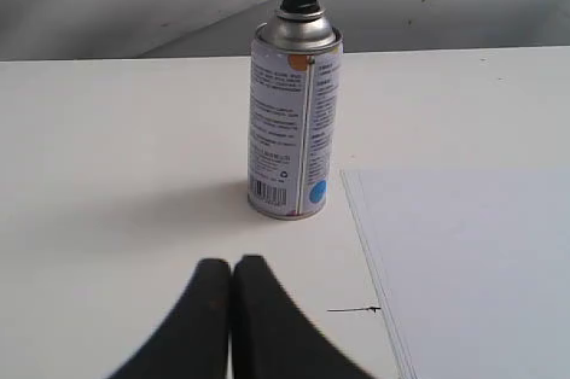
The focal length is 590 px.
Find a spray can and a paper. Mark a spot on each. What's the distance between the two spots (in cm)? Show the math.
Spray can: pixel (292, 120), depth ≈ 38.4 cm
Paper: pixel (501, 270), depth ≈ 38.6 cm
Difference in the image plane ≈ 16.6 cm
Depth difference = 38.6 - 38.4 = 0.2 cm
Straight-line distance = √(difference in the image plane² + depth difference²) = √(16.6² + 0.2²) = 16.6 cm
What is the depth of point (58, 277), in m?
0.382
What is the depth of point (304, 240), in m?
0.411
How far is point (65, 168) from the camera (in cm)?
48.8
